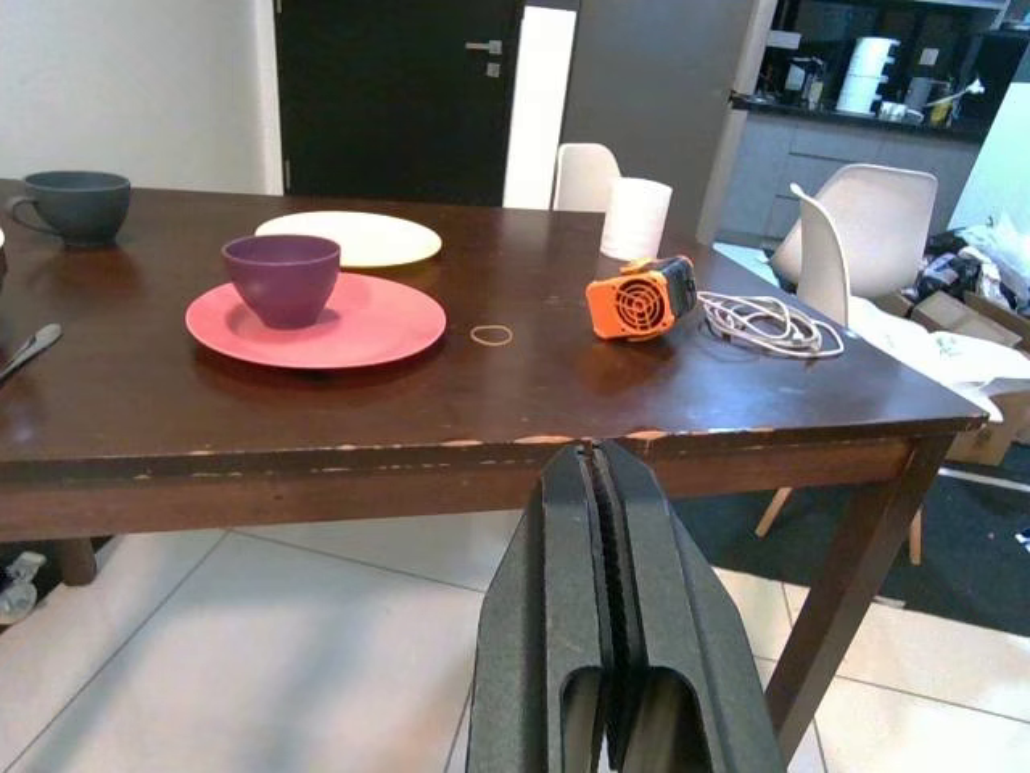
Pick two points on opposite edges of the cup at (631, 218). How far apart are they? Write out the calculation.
Physical span ≈ 7.9 cm
Edges: (605, 213), (664, 226)
Apparent span = sqrt((664 - 605)^2 + (226 - 213)^2) = 60 px
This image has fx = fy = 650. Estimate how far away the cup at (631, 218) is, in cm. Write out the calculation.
Depth = focal length * physical span / apparent span = 650 * 7.9 / 60 = 85.6 cm
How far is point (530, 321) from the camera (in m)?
0.641
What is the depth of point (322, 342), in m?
0.542
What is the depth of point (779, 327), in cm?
69.6
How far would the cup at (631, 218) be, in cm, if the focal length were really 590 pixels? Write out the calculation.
Depth = focal length * physical span / apparent span = 590 * 7.9 / 60 = 77.7 cm
